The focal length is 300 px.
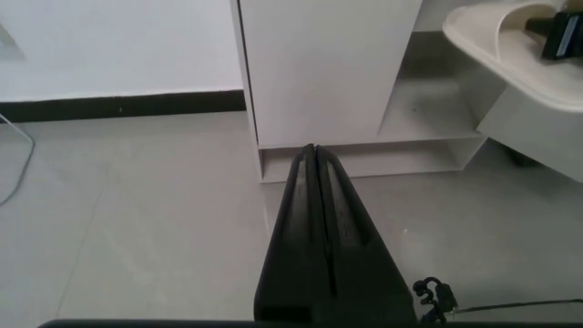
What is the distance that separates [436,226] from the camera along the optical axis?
71.6cm

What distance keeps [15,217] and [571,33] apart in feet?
3.56

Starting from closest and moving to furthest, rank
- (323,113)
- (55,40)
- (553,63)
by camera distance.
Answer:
(553,63), (323,113), (55,40)

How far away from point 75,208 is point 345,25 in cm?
75.1

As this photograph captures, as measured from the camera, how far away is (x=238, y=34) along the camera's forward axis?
17.21 inches

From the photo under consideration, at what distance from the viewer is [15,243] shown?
68.8 cm

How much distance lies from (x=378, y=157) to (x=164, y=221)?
1.863ft

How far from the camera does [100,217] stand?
724 millimetres

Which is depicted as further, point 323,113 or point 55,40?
point 55,40

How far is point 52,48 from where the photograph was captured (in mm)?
736

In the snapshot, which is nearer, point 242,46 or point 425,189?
point 242,46

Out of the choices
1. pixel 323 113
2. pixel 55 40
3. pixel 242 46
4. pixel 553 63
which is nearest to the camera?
pixel 553 63

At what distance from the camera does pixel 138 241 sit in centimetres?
68.9

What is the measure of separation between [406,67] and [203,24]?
531 mm

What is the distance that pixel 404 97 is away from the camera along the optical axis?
0.73 meters

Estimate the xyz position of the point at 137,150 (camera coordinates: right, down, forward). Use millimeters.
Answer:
(-423, -52, 831)

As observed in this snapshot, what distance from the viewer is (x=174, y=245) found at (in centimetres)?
68.6

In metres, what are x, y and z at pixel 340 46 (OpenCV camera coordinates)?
(0.084, -0.196, 0.474)

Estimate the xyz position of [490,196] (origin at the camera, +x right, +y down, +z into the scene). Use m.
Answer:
(0.527, 0.070, 0.764)

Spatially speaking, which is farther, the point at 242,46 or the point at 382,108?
the point at 382,108

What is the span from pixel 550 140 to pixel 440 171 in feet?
0.83

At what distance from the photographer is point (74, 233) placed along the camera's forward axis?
0.70 m

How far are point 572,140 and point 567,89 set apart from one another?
359mm
